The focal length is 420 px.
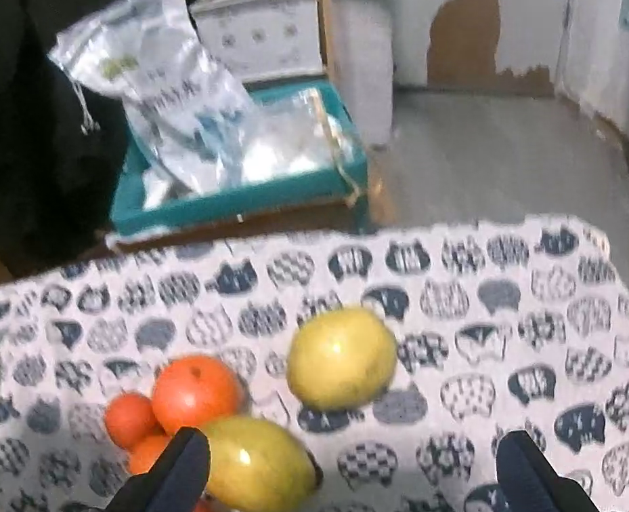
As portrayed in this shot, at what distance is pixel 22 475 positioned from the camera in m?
0.249

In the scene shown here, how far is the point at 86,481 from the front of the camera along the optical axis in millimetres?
257

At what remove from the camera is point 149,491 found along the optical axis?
0.076 metres

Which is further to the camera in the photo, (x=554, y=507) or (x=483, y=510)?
(x=483, y=510)

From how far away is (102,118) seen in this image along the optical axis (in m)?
0.573

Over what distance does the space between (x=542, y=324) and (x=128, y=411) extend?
0.330 metres

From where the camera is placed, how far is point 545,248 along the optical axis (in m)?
0.353

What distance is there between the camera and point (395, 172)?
3.790ft

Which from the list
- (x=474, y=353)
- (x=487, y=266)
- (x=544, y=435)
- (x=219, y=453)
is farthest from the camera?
(x=487, y=266)

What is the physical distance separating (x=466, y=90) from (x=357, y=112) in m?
0.699

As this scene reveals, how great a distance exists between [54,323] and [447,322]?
0.372 m

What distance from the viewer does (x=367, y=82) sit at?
1089 millimetres

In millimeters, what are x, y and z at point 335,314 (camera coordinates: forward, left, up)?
(280, -14, -40)

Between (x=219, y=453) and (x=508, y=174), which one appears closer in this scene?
(x=219, y=453)

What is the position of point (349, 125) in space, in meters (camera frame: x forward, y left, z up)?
(0.596, -0.047, 0.193)

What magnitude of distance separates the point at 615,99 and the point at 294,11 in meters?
1.314

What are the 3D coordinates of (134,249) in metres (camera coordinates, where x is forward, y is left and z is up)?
(0.555, 0.254, 0.016)

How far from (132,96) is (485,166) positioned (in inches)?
38.91

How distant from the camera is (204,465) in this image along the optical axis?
0.335 feet

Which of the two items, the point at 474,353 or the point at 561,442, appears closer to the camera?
the point at 561,442

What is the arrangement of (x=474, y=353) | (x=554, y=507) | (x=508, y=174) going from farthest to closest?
(x=508, y=174), (x=474, y=353), (x=554, y=507)

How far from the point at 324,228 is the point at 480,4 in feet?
4.325

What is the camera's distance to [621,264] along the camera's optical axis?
2.726 ft
